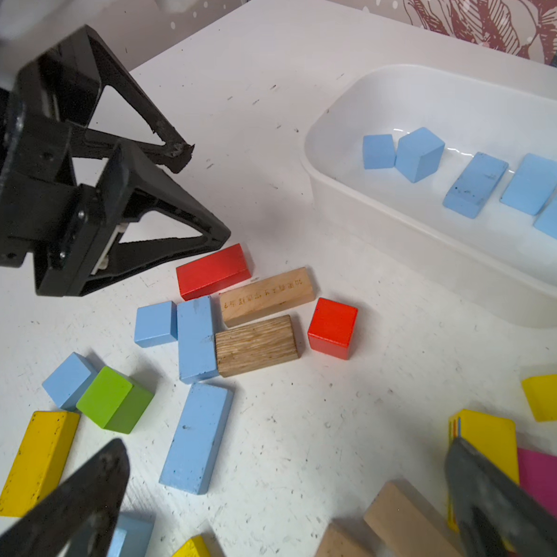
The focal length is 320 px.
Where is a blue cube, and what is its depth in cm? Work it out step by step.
Location: (419, 148)
Opposite edges: (399, 140), (437, 169)
Apparent span = √((437 - 399)² + (169 - 140)²) = 48 px
Physical span ≈ 4.5 cm
Distance = focal length · physical span / apparent span = 320 · 4.5 / 48 = 30.0 cm
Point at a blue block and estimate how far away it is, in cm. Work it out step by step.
Location: (191, 459)
Opposite edges: (176, 430), (219, 444)
Apparent span = √((219 - 176)² + (444 - 430)²) = 45 px
Physical span ≈ 3.1 cm
Distance = focal length · physical span / apparent span = 320 · 3.1 / 45 = 22.0 cm
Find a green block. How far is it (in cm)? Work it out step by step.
Location: (115, 401)
Opposite edges: (89, 385), (139, 418)
Apparent span = √((139 - 89)² + (418 - 385)²) = 60 px
Physical span ≈ 4.0 cm
Distance = focal length · physical span / apparent span = 320 · 4.0 / 60 = 21.3 cm
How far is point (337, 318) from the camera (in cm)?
22.2
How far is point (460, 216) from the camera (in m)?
0.284
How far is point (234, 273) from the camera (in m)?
0.271
